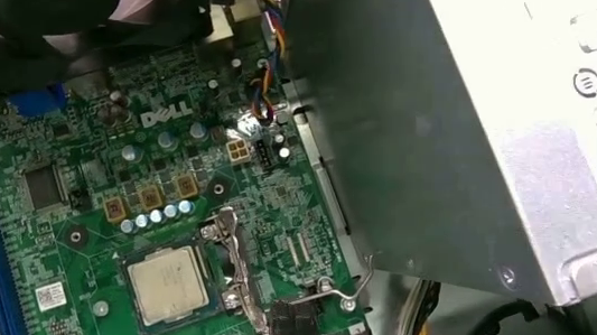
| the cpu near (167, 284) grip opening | 3 cm |
